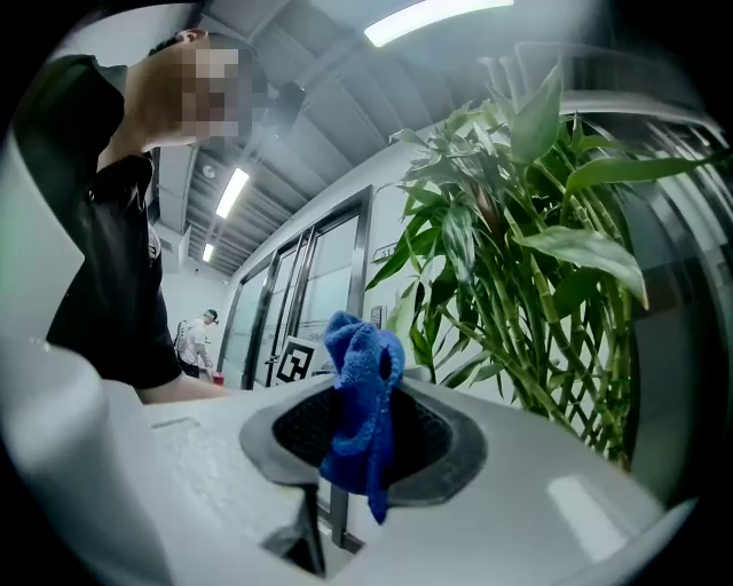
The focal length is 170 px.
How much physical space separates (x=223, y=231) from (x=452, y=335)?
439.3 centimetres

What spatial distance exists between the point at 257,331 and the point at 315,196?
81.44 inches

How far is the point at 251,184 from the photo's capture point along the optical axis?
2.05 m

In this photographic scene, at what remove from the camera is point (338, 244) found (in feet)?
4.91

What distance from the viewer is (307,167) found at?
1.91 metres

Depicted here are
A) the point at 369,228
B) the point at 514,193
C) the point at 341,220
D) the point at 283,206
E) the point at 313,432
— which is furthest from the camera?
the point at 283,206

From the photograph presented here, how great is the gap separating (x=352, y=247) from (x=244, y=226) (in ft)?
9.56

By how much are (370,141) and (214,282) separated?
478.6 cm

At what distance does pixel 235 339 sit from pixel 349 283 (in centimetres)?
286.6

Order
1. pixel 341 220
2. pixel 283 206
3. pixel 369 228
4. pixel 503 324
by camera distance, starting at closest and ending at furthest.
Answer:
pixel 503 324, pixel 369 228, pixel 341 220, pixel 283 206

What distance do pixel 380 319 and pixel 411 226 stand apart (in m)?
0.53

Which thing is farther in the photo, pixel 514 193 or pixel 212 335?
pixel 212 335

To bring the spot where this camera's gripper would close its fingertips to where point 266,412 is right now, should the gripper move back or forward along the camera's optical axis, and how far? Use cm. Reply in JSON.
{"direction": "back", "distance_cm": 5.0}

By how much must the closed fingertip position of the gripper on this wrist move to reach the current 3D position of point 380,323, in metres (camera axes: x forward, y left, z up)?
(0.740, -0.069, -0.098)

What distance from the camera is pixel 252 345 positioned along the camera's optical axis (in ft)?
6.22

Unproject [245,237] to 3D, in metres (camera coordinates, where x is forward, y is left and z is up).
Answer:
(3.170, 2.632, 1.192)

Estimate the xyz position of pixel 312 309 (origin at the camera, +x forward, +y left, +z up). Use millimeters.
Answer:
(1408, 472, -141)

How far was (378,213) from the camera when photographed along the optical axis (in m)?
1.22

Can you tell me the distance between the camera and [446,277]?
268mm

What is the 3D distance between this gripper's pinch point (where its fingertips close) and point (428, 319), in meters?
0.25

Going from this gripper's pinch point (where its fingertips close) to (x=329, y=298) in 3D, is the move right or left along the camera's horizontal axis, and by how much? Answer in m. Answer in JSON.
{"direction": "left", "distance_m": 0.293}

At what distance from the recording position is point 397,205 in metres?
1.12

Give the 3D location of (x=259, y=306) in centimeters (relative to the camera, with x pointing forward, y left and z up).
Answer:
(206.8, 144.1, -17.6)

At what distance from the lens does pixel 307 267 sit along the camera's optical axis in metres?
1.68

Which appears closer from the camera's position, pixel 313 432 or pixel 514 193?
pixel 313 432

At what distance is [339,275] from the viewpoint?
4.348 ft
